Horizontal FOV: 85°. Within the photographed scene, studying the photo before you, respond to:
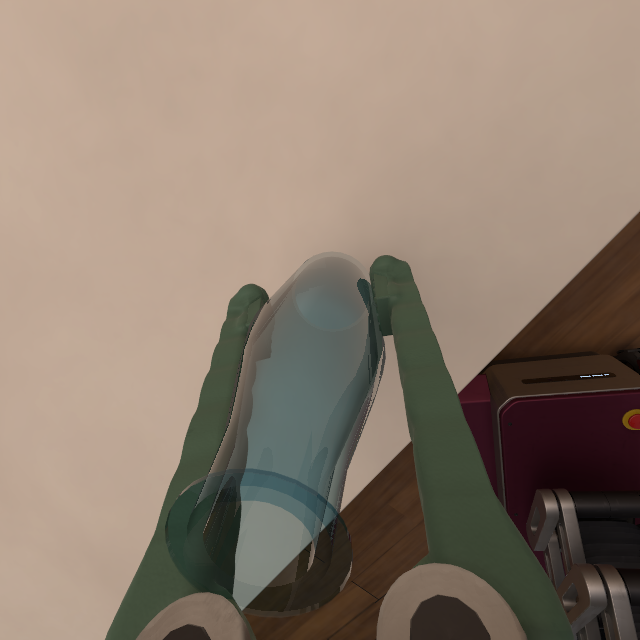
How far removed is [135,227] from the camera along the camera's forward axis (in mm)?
247

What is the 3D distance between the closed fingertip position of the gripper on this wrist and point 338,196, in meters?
0.076

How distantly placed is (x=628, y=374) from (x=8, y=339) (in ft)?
3.402

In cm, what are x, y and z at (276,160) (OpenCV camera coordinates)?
(-2.7, -9.8, 21.4)

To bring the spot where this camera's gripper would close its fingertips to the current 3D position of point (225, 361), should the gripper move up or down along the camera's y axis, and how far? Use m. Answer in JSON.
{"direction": "down", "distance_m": 0.027}

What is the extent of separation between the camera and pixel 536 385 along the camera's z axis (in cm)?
77.5

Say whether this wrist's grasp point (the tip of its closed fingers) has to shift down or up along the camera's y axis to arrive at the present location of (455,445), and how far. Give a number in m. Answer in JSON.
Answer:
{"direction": "down", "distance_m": 0.037}

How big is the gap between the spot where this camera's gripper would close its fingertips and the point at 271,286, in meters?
0.076

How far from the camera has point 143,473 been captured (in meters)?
0.323

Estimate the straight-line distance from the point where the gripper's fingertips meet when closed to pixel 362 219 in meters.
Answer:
0.070

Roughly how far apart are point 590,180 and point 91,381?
1.255 feet

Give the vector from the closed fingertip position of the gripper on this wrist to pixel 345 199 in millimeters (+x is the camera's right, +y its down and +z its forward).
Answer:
(15, -62, 41)

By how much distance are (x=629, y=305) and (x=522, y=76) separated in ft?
3.217

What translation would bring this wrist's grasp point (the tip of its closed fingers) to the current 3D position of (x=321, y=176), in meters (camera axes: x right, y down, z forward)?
(0.001, -0.075, 0.039)

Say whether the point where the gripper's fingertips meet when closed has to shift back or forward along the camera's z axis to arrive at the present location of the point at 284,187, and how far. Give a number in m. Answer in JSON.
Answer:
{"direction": "forward", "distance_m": 0.045}

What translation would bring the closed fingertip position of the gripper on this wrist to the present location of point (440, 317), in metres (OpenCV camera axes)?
(0.077, 0.011, 0.051)

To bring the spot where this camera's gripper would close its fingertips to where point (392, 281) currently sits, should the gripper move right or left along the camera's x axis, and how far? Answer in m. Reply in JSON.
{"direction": "right", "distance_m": 0.030}

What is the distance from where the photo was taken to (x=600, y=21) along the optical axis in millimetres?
166

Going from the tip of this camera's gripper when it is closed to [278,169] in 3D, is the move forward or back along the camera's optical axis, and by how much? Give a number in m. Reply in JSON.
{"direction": "forward", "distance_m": 0.043}

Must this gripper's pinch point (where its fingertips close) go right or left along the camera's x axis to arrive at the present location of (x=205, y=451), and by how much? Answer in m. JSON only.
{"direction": "left", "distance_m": 0.028}
